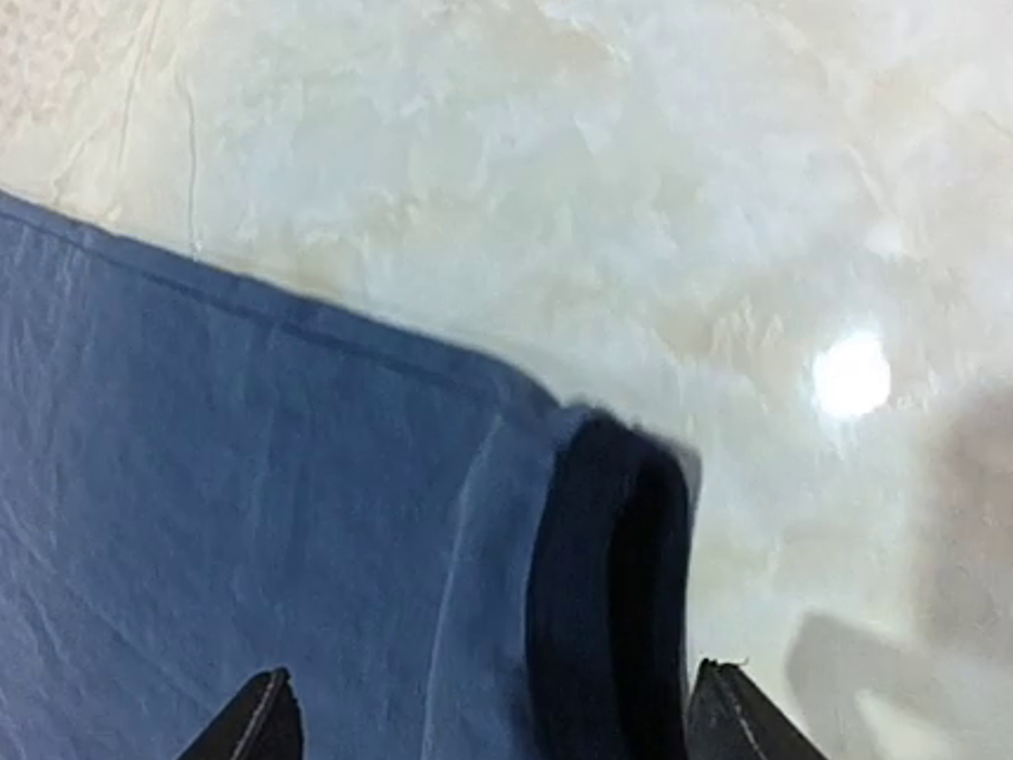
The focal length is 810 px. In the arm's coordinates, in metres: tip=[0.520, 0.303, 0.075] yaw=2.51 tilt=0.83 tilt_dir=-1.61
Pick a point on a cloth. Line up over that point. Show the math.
Cloth: at (168, 477)
Spot straight below the gripper: (670, 624)
Gap right in the image ≈ -0.155 m
Gap up in the image ≈ 0.030 m
Image right, in the arm's axes = (cos(yaw), sin(yaw)) = (cos(2.51), sin(2.51)) = (-0.807, 0.590)
Image up, in the arm's axes = (-sin(yaw), cos(yaw)) = (-0.590, -0.807)
Move = gap right × image right + gap up × image up = -0.155 × (-0.807, 0.590) + 0.030 × (-0.590, -0.807) = (0.107, -0.116) m
Goal = tip + move = (0.520, 0.303) + (0.107, -0.116) = (0.627, 0.187) m
Distance to move = √(0.107² + (-0.116)²) = 0.158 m
Lined up already (within 0.02 m)? 0.158 ≥ 0.02, so no
